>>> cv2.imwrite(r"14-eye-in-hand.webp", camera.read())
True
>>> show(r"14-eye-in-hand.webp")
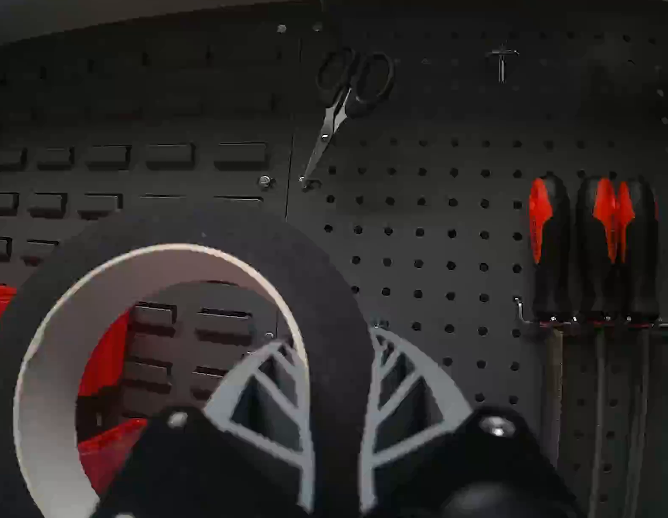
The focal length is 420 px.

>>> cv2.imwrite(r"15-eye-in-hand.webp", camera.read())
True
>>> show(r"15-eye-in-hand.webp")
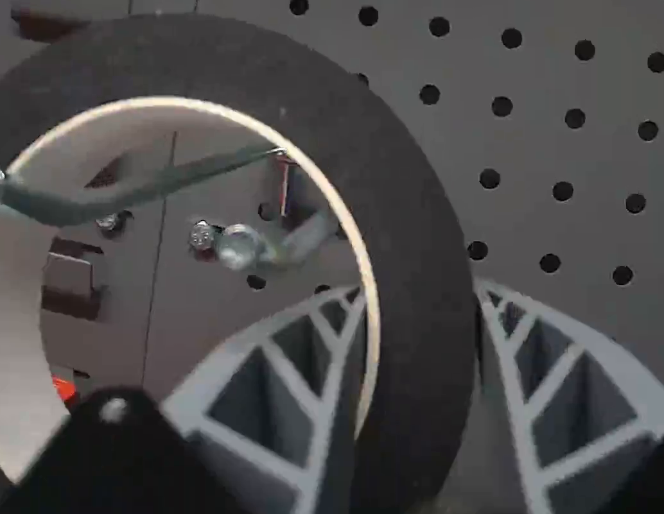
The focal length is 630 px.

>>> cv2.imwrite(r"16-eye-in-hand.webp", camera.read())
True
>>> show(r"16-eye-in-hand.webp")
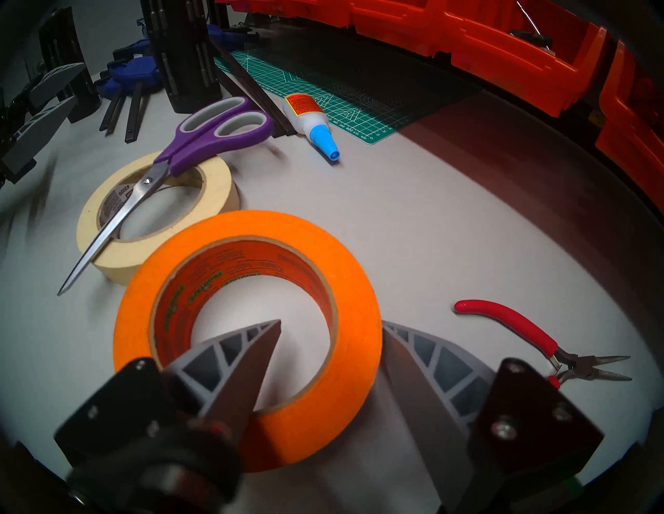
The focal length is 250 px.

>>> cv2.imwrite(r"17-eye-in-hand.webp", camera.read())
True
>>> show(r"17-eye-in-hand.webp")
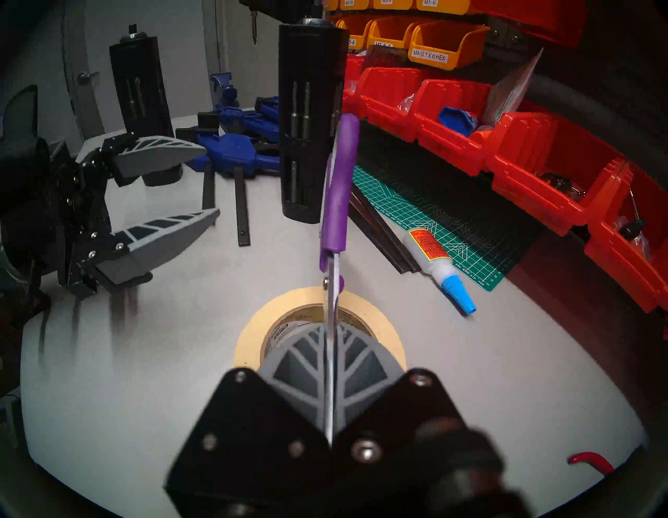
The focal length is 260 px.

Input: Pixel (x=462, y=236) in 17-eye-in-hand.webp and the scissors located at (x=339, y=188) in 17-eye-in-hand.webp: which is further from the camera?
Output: Pixel (x=462, y=236) in 17-eye-in-hand.webp lies farther out.
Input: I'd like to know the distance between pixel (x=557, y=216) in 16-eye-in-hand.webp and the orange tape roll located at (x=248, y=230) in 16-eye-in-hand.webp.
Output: They're about 24.7 cm apart.
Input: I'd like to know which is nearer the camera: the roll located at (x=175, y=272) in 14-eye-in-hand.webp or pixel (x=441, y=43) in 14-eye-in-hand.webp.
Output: The roll located at (x=175, y=272) in 14-eye-in-hand.webp is closer.
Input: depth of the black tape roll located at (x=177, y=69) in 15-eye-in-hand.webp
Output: I'd estimate 10.7 cm.
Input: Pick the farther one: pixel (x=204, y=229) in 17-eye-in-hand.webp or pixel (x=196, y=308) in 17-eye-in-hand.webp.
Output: The farther one is pixel (x=196, y=308) in 17-eye-in-hand.webp.
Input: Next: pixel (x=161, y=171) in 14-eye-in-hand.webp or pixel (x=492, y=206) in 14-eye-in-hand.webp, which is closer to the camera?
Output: That's pixel (x=492, y=206) in 14-eye-in-hand.webp.
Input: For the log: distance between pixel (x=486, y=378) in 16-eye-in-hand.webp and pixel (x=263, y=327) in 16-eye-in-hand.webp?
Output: They're about 8.5 cm apart.
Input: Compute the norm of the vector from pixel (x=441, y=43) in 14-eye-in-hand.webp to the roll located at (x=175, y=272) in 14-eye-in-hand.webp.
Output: The distance is about 32.4 cm.
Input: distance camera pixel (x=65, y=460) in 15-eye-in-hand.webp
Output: About 7.6 cm from the camera.
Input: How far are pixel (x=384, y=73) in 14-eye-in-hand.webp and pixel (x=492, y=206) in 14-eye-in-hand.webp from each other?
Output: Looks like 13.6 cm.
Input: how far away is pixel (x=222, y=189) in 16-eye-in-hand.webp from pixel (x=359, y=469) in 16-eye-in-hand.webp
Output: It comes to 17.3 cm.
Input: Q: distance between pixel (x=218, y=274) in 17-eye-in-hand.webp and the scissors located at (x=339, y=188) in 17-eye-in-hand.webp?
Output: They're about 16.8 cm apart.
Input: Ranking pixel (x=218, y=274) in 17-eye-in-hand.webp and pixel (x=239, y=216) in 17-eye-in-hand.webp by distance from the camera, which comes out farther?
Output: Pixel (x=239, y=216) in 17-eye-in-hand.webp is further away.
